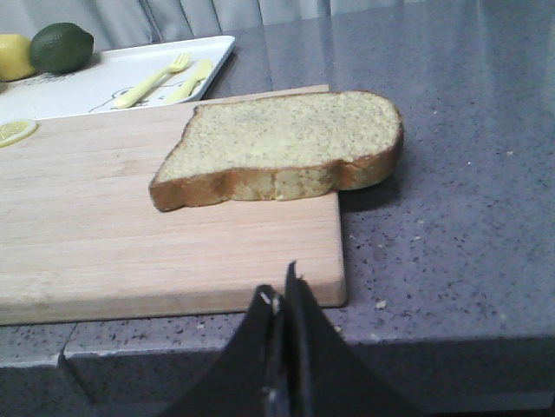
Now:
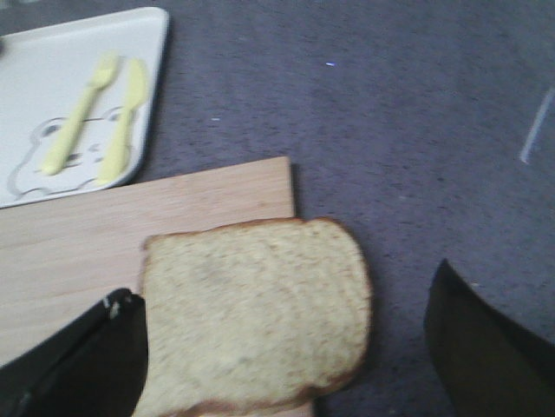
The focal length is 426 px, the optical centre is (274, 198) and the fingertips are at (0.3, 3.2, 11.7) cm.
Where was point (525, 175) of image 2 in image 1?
out of view
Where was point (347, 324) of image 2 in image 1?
[376, 134]
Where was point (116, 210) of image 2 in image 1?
[174, 110]
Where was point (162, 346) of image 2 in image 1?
[203, 147]
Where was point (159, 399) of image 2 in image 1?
[193, 168]
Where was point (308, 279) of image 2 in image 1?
[341, 116]
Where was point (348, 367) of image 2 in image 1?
[375, 152]
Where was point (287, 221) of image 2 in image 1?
[324, 93]
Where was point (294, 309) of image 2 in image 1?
[326, 128]
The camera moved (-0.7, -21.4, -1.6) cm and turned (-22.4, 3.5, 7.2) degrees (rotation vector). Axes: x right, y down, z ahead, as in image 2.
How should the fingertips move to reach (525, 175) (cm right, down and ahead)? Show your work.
Match in image 1: out of view, so can't triangulate
Depth ≈ 31.0 cm
Right of the camera ≈ 18.0 cm
Down from the camera ≈ -1.6 cm
Offset = (right, down, depth) - fingertips = (18.0, -1.6, 31.0) - (0.3, 3.2, 11.7) = (17.7, -4.8, 19.3) cm
Between the fingers? no
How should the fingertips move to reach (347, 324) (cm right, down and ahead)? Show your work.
Match in image 1: (376, 134)
Lens distortion: small
Without the rotation = (376, 134) rotated by (22.4, -3.5, -7.2) degrees = (341, -68)
Shift in y = -68 - 324 = -392 px
Pixels from centre = -68 - 198 = -266 px
Depth = (focal length * move down - pixels from centre * move ahead) / shift = (426 * (-21.4) - (-266) * (-1.6)) / (-392) = (-9116.4 - 425.6) / (-392) = -9542 / (-392) = 24.3 cm
Right of the camera = (x - centre x) * depth / focal length = (347 - 274) * 24.3 / 426 = 4.2 cm
Down from the camera = (y - centre y) * depth / focal length = (324 - 198) * 24.3 / 426 = 7.2 cm
Offset = (right, down, depth) - fingertips = (4.2, 7.2, 24.3) - (0.3, 3.2, 11.7) = (3.9, 4.0, 12.6) cm
Between the fingers? no
